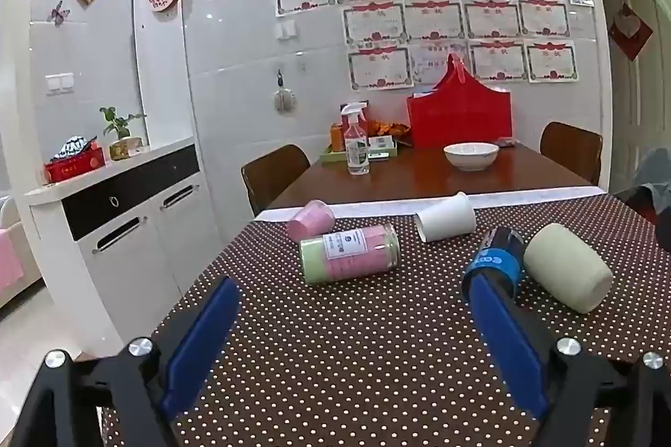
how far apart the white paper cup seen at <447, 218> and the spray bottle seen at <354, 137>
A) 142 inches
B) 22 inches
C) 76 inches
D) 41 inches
B
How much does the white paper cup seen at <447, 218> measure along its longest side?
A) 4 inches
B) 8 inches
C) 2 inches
A
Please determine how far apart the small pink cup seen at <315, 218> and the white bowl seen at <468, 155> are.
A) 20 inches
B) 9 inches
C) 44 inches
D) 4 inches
A
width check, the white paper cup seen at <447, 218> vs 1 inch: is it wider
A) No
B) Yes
B
